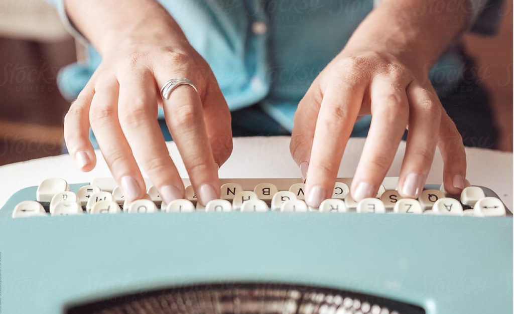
The vector from the silver ring at pixel (174, 86) to the typewriter keyboard at pixel (253, 199) has a length of 8 cm.
Looking at the typewriter keyboard and the silver ring, the one that is larger in reality is the typewriter keyboard.
End to end, the cream key cap at pixel (50, 188) spans about 2 cm.
The cream key cap at pixel (50, 188) appears at a camera distance of 38 cm.
The image puts the round typewriter key at pixel (28, 209) at a depth of 36 cm.
In this image, the depth of the typewriter keyboard is roughly 36 cm.
